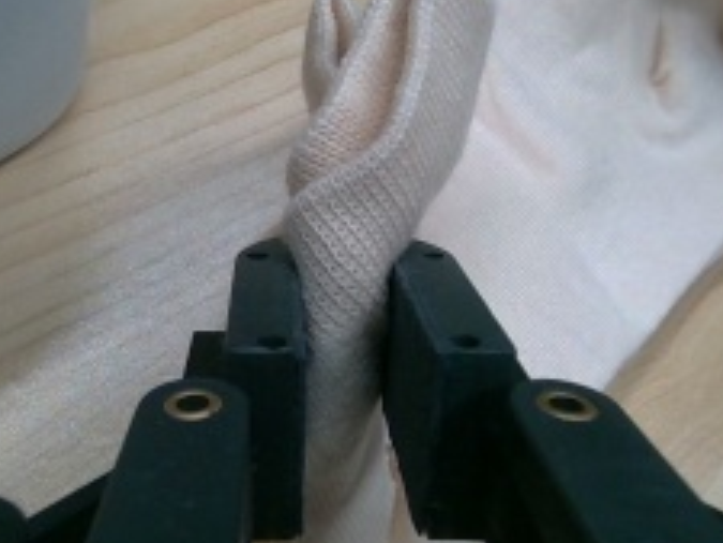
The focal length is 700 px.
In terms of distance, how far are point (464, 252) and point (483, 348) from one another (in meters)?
0.06

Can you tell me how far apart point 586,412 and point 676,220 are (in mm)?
118

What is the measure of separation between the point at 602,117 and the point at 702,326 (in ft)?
0.18

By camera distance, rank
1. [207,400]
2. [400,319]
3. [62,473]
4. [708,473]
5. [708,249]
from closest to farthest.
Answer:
[207,400] → [400,319] → [62,473] → [708,473] → [708,249]

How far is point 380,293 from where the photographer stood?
0.10 m

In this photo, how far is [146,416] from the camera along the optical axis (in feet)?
0.22

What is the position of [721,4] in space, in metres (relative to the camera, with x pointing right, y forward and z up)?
(0.088, 0.184, 0.066)

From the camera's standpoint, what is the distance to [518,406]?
0.237 ft

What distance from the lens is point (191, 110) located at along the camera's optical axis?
16.3cm

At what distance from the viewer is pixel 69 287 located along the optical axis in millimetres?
131

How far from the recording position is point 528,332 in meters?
0.13

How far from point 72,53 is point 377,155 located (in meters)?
0.08

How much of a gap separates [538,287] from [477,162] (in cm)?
2.8

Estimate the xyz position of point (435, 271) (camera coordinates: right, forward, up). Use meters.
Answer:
(0.009, 0.095, 0.000)

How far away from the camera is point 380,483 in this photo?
0.10 m

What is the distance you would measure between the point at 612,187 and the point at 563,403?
0.348 feet

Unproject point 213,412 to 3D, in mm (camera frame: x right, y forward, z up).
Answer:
(-15, 68, -14)

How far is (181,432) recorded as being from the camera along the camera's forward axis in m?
0.07

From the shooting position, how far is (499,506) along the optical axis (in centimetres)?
7.6

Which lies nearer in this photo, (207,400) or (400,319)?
(207,400)

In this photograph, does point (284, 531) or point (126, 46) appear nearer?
point (284, 531)

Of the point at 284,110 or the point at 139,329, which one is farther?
the point at 284,110

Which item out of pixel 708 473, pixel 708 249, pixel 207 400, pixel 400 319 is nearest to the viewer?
pixel 207 400
